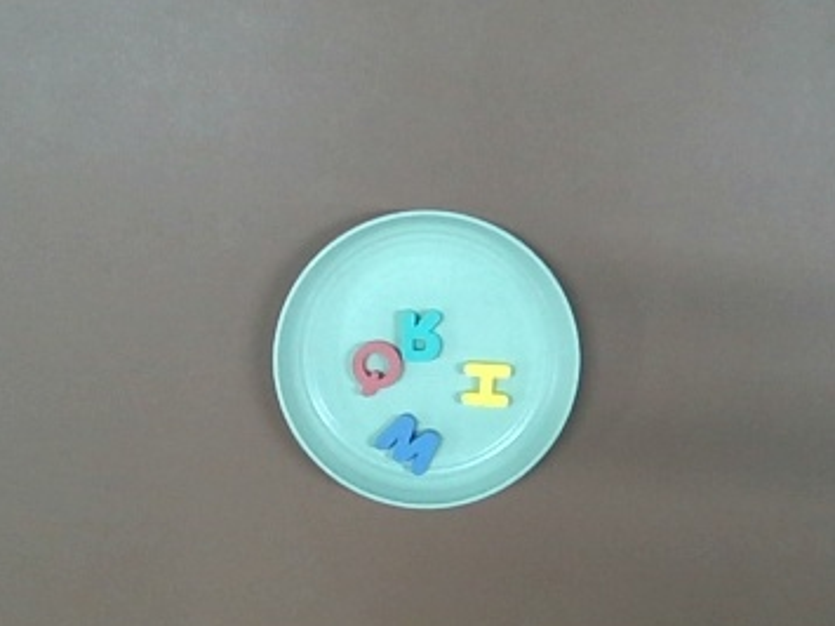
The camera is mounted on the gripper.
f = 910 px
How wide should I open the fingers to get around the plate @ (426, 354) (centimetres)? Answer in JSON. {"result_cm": 20.1}
